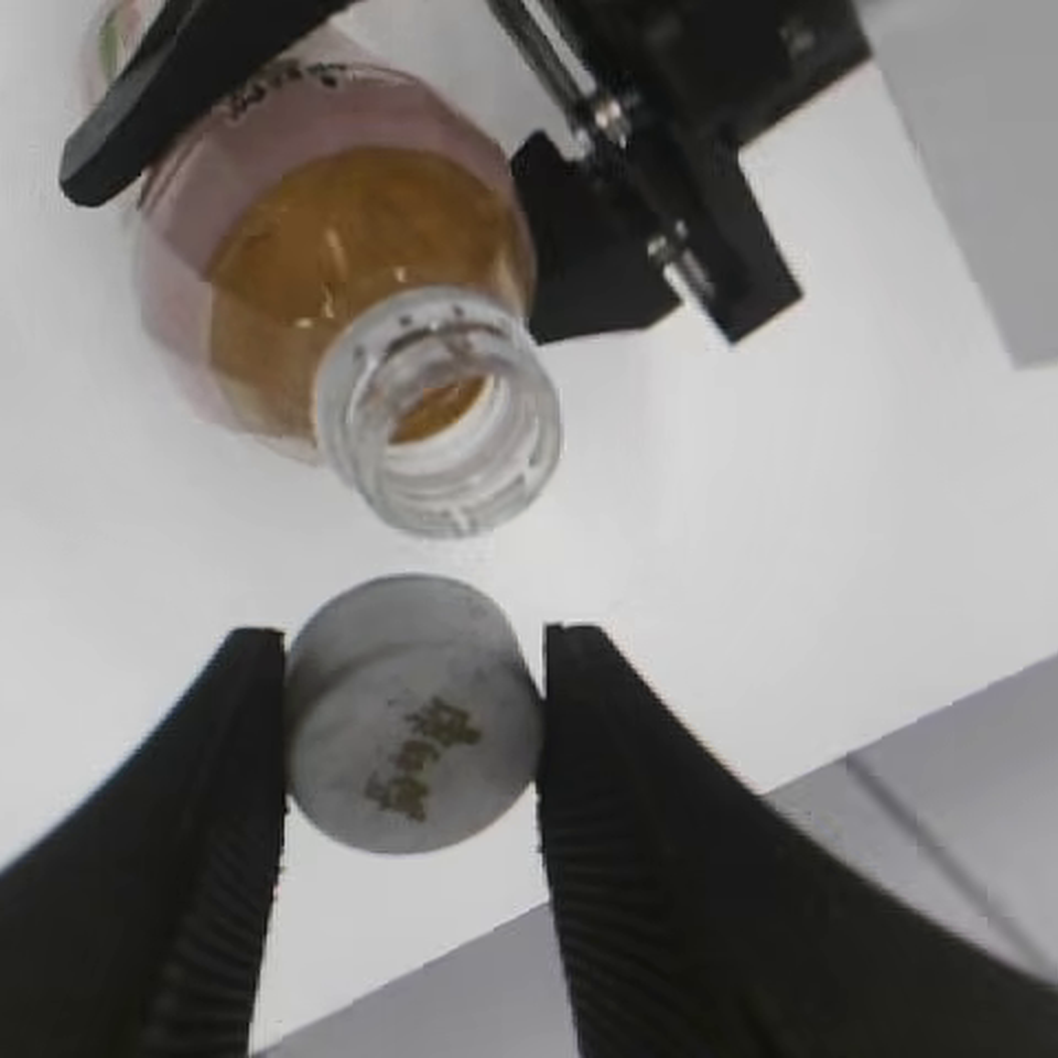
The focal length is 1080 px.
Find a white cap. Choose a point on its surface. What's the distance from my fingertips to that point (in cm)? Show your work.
Where the fingertips would meet: at (417, 716), depth ≈ 12.1 cm
White cap: at (411, 743), depth ≈ 12.0 cm
Forward = object depth − fingertip depth = 12.0 − 12.1 = -0.1 cm
Right of the fingertips ≈ -0.1 cm
Down from the fingertips ≈ 0.3 cm
Distance = √(forward² + right² + down²) = √((-0.1)² + (-0.1)² + 0.3²) = 0.3 cm
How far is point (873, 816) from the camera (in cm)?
62.9
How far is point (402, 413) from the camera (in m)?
0.137
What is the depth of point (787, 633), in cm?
51.4
